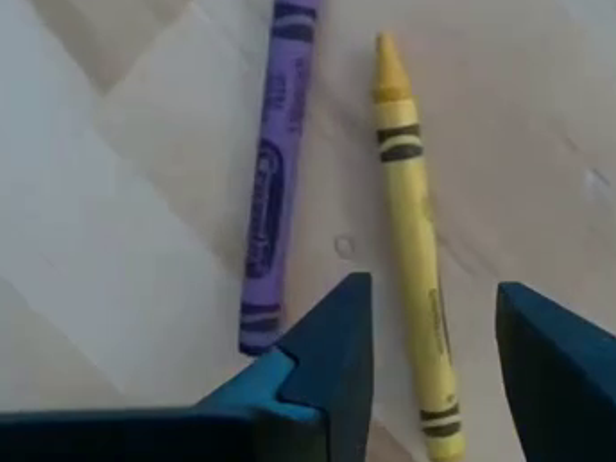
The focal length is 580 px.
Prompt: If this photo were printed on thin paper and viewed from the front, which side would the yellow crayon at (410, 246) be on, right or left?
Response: right

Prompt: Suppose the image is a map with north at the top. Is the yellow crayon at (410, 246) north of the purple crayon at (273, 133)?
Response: no

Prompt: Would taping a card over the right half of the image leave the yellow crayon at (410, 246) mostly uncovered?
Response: no

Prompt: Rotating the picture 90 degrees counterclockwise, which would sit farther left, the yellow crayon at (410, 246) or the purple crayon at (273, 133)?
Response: the purple crayon

